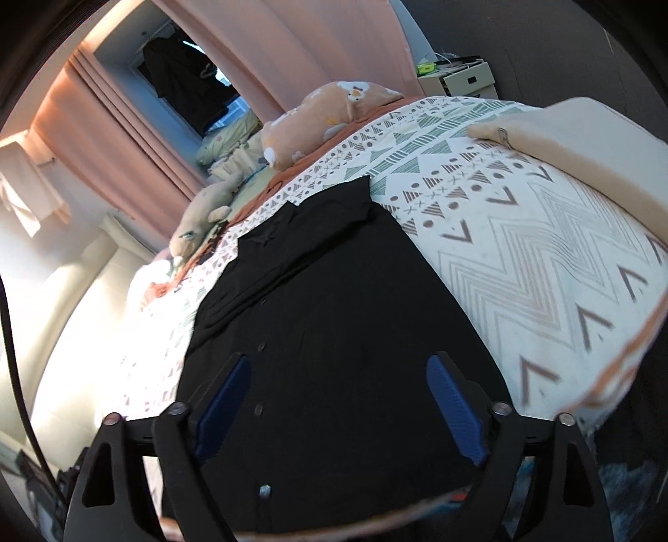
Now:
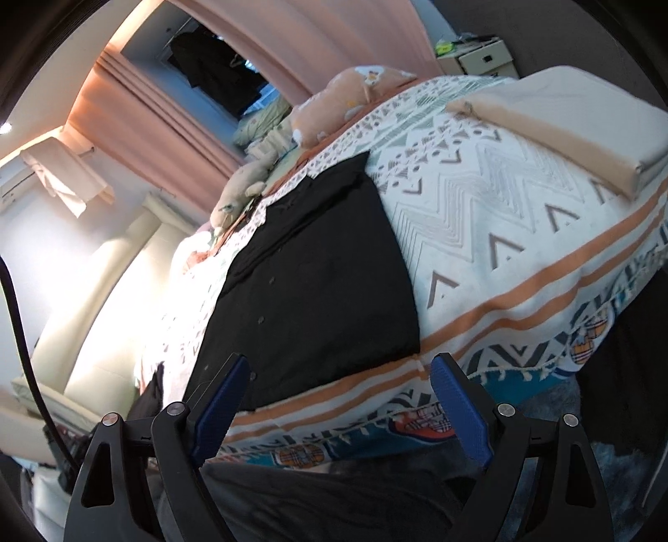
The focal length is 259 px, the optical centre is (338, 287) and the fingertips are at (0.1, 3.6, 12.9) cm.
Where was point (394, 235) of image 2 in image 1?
[455, 302]
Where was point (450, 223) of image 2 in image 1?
[528, 290]
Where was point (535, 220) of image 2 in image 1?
[614, 287]
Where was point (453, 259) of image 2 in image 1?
[547, 342]
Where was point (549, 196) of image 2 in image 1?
[619, 256]
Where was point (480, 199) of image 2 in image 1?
[560, 259]
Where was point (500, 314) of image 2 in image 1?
[593, 400]
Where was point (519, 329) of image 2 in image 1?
[598, 407]
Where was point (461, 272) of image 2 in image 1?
[563, 363]
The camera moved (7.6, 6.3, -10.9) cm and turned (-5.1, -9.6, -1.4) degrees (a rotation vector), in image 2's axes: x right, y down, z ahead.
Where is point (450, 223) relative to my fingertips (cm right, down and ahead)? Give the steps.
In image 1: (528, 290)
Lens distortion: too large to triangulate
Depth by eye ≈ 26.3 cm
Right of the camera ≈ 12.5 cm
Down from the camera ≈ -7.2 cm
Offset = (right, down, depth) - fingertips = (12.5, -7.2, 26.3) - (0.1, 3.6, 12.9) = (12.4, -10.8, 13.4) cm
Would closing now pinch that exact spot? no
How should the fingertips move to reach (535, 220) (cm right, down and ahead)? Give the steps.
In image 1: (614, 287)
Lens distortion: too large to triangulate
Depth by eye ≈ 19.3 cm
Right of the camera ≈ 19.4 cm
Down from the camera ≈ -6.7 cm
Offset = (right, down, depth) - fingertips = (19.4, -6.7, 19.3) - (0.1, 3.6, 12.9) = (19.3, -10.3, 6.4) cm
Would closing now pinch that exact spot? no
